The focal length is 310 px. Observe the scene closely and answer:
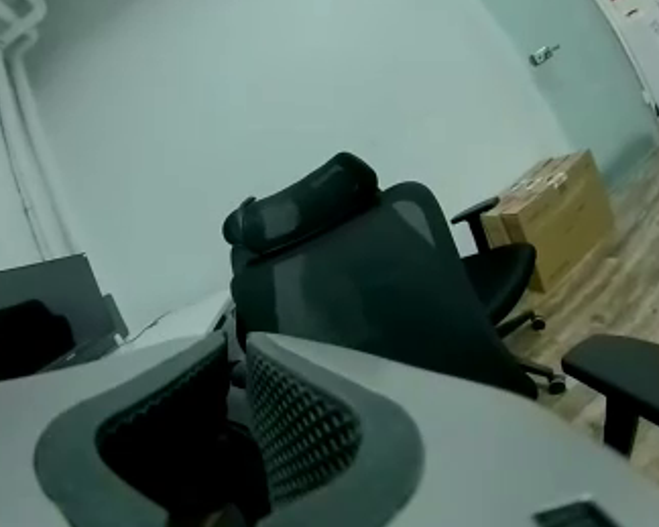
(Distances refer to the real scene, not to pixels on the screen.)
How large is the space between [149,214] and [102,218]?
0.332 meters

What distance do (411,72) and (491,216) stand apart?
1.004 m

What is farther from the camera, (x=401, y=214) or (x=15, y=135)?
(x=15, y=135)

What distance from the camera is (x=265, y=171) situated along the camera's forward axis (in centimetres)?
170.8

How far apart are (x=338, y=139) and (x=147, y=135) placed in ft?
3.915

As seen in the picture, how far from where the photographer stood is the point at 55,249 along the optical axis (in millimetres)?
1208

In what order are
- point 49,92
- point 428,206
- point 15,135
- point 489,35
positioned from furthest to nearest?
point 489,35 > point 49,92 > point 15,135 > point 428,206

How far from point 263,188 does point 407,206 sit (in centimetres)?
115.1

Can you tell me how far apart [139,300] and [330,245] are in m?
1.487

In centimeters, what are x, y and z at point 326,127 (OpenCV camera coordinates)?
(1.1, -79.7, 173.2)

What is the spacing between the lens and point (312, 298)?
2.454 feet

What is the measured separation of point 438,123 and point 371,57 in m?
0.591

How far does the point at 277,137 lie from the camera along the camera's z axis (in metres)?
1.689

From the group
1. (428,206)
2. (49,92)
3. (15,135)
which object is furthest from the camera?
(49,92)

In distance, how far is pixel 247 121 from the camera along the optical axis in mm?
1640

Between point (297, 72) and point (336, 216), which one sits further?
point (297, 72)

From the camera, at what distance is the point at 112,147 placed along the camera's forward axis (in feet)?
4.918

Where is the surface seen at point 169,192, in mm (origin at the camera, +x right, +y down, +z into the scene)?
(-934, -397, 1618)

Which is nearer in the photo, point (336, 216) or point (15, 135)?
point (336, 216)

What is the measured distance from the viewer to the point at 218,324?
1.232 m

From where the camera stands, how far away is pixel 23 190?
3.557 ft

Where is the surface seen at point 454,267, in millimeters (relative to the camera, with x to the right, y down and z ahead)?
(279, 15, 716)

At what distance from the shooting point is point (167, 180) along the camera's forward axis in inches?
63.12
